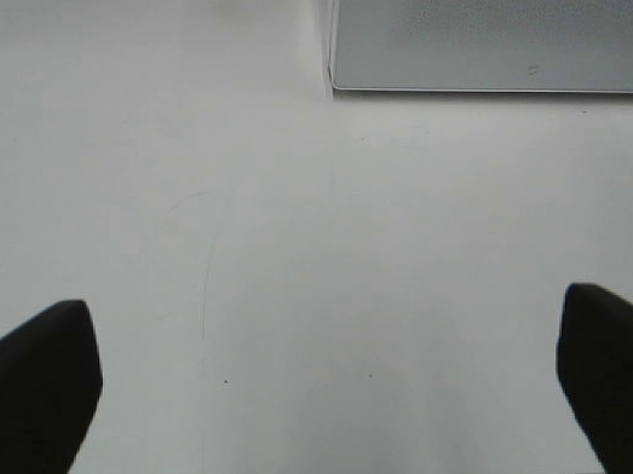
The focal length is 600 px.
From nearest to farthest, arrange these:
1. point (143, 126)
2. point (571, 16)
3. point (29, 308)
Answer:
point (29, 308) → point (571, 16) → point (143, 126)

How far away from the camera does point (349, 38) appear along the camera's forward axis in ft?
1.573

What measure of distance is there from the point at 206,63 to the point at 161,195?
0.555 ft

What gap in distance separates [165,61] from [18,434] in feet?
1.727

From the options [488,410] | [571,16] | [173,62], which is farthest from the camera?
[173,62]

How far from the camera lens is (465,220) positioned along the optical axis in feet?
1.497

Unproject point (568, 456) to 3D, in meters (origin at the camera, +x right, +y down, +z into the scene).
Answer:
(0.147, 0.127, 0.356)

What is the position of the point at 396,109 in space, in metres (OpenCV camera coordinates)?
(0.072, -0.115, 0.531)

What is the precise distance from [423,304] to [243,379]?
0.427 feet

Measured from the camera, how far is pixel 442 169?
48.7cm

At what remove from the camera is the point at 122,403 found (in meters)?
0.373

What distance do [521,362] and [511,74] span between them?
25.8 centimetres

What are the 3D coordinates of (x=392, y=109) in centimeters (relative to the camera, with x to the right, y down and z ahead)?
(6.9, -11.5, 53.1)

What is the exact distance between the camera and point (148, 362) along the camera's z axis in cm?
38.8

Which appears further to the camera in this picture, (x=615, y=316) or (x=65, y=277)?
(x=65, y=277)

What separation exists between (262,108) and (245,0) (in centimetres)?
17.7

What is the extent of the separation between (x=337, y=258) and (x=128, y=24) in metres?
0.356

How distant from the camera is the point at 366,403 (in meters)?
0.373

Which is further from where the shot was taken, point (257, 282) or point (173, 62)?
point (173, 62)

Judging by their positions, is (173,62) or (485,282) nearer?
(485,282)

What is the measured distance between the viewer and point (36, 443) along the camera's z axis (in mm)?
102

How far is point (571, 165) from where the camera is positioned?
49.1 centimetres

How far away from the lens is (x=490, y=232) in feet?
1.476
